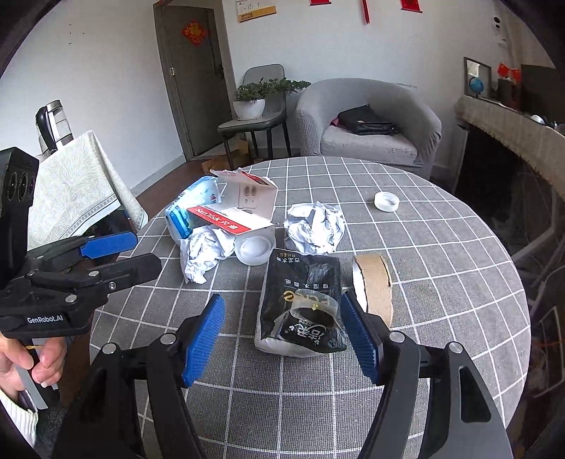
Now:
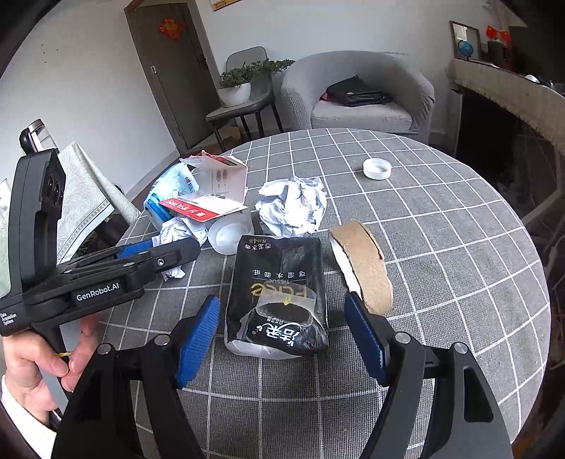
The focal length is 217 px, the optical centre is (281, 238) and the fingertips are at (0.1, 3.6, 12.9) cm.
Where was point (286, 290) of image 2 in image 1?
[313, 298]
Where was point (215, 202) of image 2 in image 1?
[244, 216]
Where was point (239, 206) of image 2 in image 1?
[268, 223]
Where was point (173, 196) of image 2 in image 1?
[198, 204]
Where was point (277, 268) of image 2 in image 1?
[303, 280]
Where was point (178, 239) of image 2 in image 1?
[207, 247]
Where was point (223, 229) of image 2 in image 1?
[246, 241]
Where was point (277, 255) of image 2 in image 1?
[305, 269]
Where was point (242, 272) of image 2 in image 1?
[275, 280]
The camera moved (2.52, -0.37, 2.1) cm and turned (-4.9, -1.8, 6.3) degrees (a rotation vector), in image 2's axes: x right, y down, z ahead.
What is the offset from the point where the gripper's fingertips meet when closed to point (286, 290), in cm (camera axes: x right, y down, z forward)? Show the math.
Match in image 1: (313, 298)
Lens distortion: small
With the camera's turn undone = (313, 298) rotated by (4.9, 1.8, -6.3) degrees = (325, 275)
Disparity in x = 325 - 286 = 39 px
Pixels from centre = 325 - 281 = 44 px
Depth = (focal length * move right - pixels from centre * move ahead) / disparity = (217 * 2.52 - 44 * 2.1) / 39 = (546.84 - 92.4) / 39 = 454.44 / 39 = 11.7 cm
Right of the camera = (x - centre x) * depth / focal length = (286 - 281) * 11.7 / 217 = 0.3 cm
Down from the camera = (y - centre y) * depth / focal length = (290 - 238) * 11.7 / 217 = 2.8 cm
Offset = (right, down, depth) - fingertips = (0.3, 2.8, 11.7) - (0.1, 3.6, 12.9) = (0.2, -0.8, -1.2) cm
Between the fingers? maybe
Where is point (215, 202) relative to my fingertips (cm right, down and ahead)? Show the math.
Match in image 1: (244, 216)
Lens distortion: too large to triangulate
Depth by eye ~ 17.7 cm
Right of the camera ~ -5.6 cm
Down from the camera ~ -3.0 cm
Offset = (right, down, depth) - fingertips = (-5.6, -3.0, 17.7) - (0.1, 3.6, 12.9) = (-5.7, -6.6, 4.8) cm
Between the fingers? no
